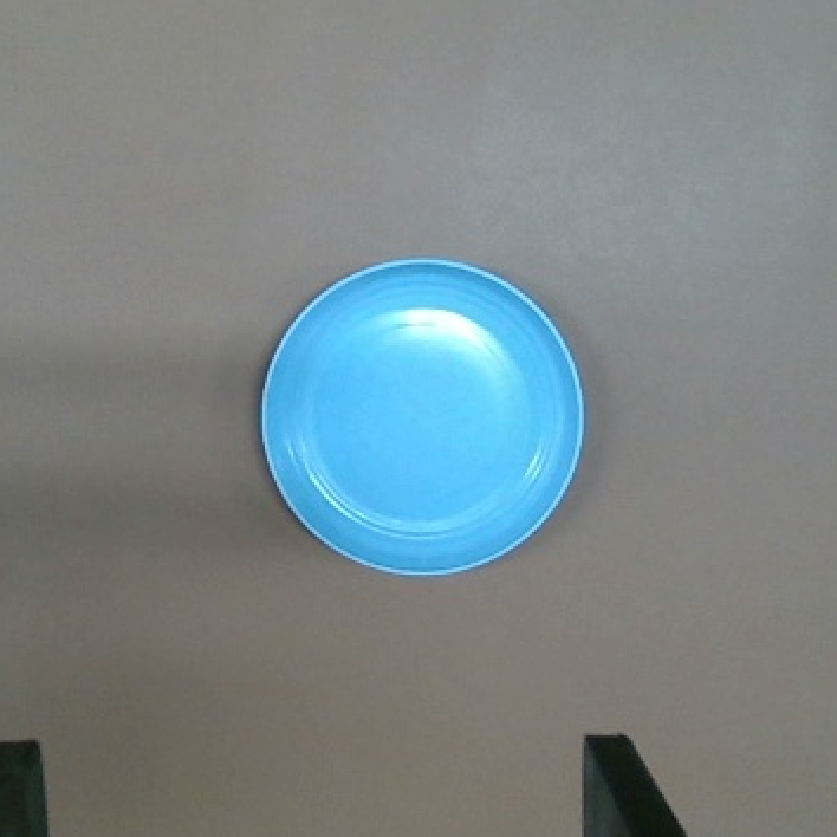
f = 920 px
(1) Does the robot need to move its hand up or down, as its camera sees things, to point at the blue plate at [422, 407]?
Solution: Move the hand up.
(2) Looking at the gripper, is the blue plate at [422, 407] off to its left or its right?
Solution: Going by the photo, right.
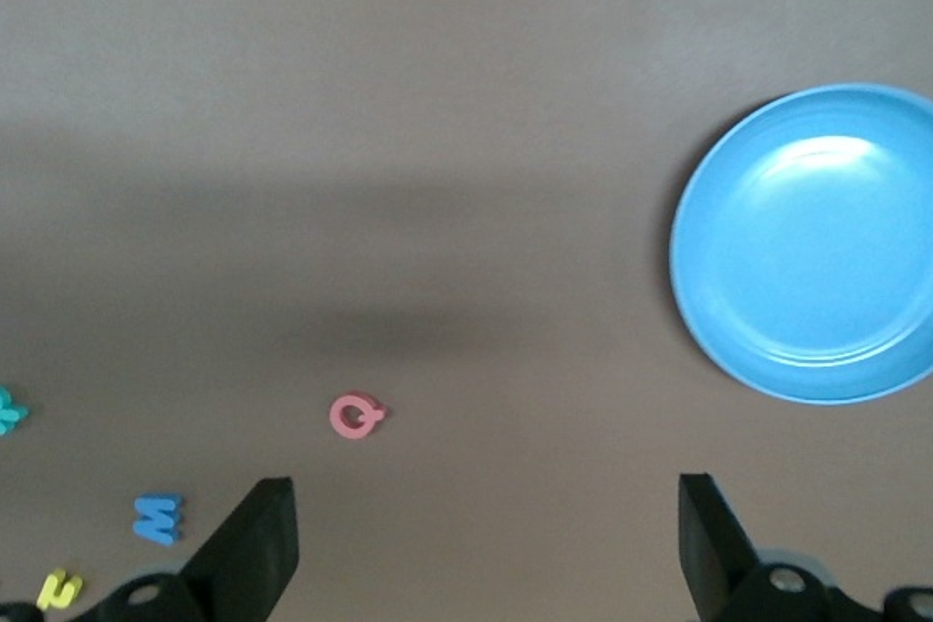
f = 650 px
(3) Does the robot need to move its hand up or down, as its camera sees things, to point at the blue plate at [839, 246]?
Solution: Move the hand up.
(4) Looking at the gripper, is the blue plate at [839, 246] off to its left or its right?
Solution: Going by the photo, right.
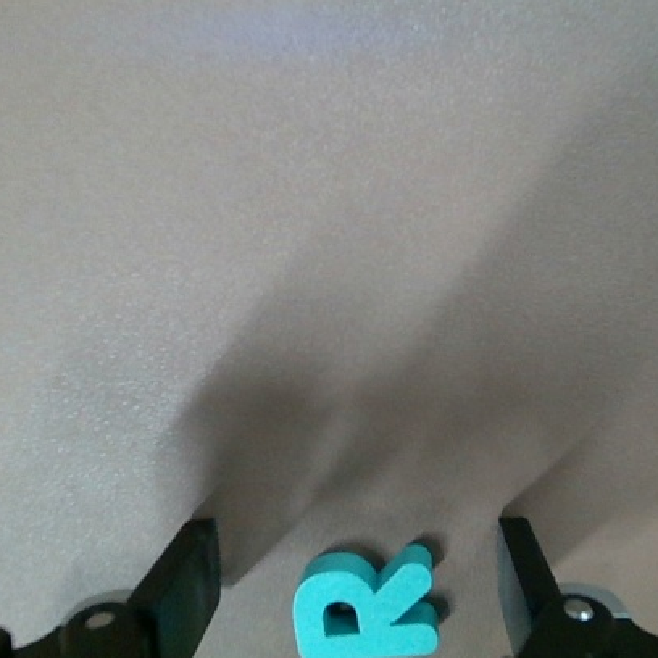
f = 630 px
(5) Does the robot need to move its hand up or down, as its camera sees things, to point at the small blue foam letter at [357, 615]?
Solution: Move the hand down.
